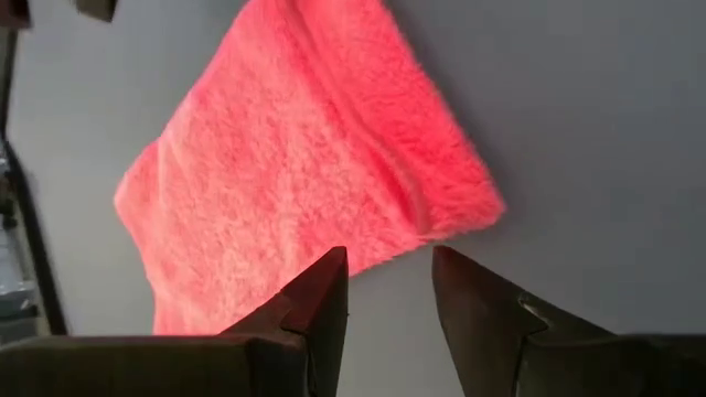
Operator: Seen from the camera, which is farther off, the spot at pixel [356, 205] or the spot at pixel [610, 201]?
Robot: the spot at pixel [356, 205]
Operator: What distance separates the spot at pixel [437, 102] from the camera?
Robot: 128 mm
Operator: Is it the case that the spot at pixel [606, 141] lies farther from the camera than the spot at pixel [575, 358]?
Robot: yep
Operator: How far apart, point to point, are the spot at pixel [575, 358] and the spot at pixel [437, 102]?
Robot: 99 mm
